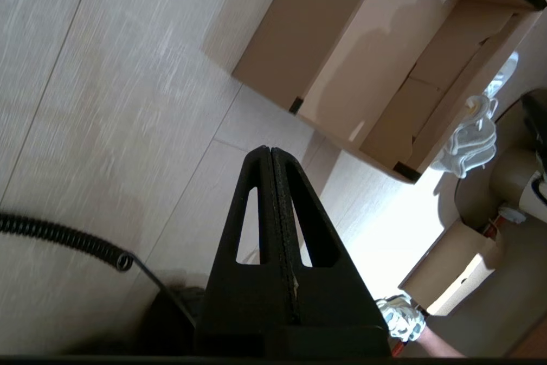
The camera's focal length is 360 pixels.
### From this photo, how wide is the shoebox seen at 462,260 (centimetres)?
26.9 cm.

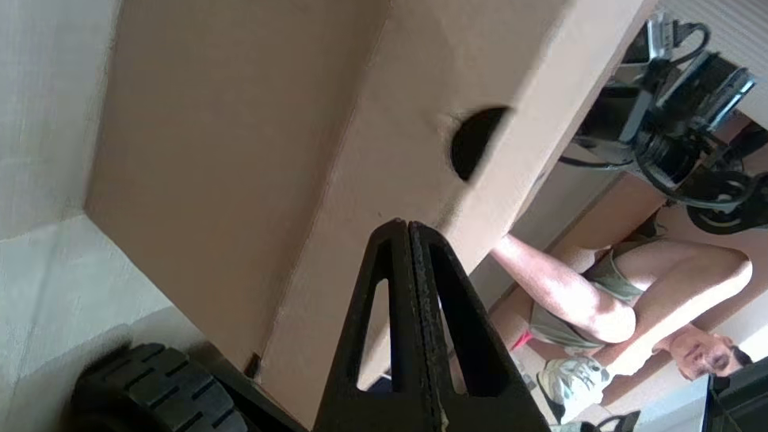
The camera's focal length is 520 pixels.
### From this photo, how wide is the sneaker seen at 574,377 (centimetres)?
14.6 cm.

